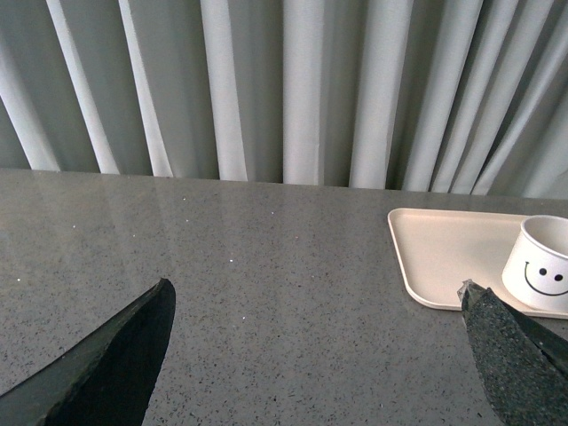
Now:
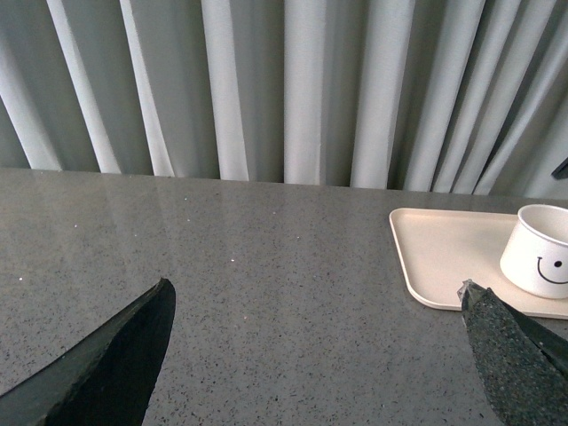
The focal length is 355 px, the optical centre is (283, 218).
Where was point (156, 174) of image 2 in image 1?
[155, 174]
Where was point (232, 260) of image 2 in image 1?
[231, 260]
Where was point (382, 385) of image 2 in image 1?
[381, 385]
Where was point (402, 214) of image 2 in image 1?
[400, 214]
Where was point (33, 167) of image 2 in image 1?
[33, 167]
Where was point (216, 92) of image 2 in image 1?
[214, 93]
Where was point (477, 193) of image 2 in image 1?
[475, 193]
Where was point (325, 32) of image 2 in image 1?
[323, 32]
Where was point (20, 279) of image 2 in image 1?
[18, 279]
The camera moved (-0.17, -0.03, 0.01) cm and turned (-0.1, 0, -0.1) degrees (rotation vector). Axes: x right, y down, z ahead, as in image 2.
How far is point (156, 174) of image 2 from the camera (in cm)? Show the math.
Match in image 1: (155, 174)
Lens distortion: small
With the camera's turn undone = (155, 174) rotated by (0.1, 0, 0.1) degrees = (155, 173)
Disparity in x = 155 - 156 = -1 px, too small to triangulate
Depth ~ 73.3 cm
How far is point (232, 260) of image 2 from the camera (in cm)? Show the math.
Match in image 1: (231, 260)
Lens distortion: small
With the camera's turn undone = (231, 260) rotated by (0.1, 0, 0.1) degrees = (231, 259)
Disparity in x = 231 - 232 = -1 px, too small to triangulate
Depth ~ 49.4 cm
